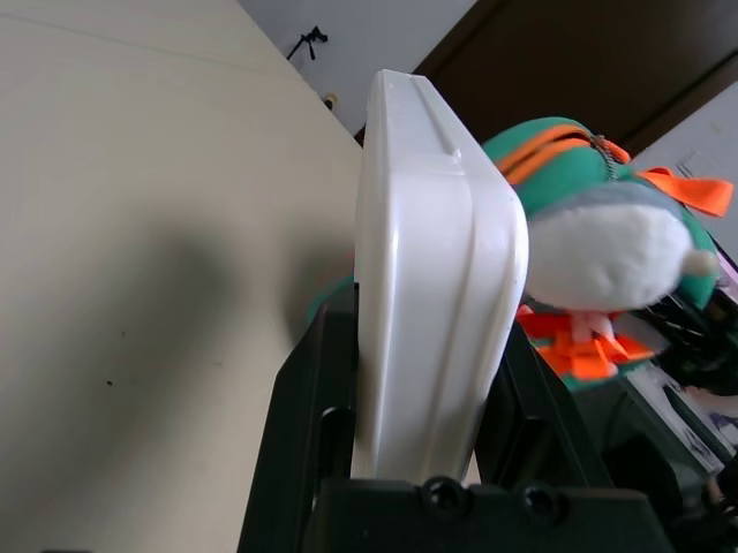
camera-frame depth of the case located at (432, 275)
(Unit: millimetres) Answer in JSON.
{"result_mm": 78}
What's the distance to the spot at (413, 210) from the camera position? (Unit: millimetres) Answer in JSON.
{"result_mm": 77}
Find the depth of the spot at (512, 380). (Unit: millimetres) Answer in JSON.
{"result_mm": 91}
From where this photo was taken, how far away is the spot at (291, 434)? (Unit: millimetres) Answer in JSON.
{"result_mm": 77}
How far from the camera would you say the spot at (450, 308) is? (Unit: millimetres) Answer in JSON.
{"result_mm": 81}
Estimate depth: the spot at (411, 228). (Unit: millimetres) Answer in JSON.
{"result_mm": 76}
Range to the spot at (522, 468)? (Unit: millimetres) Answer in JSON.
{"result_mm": 88}
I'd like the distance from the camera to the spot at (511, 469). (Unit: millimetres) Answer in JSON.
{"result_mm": 89}
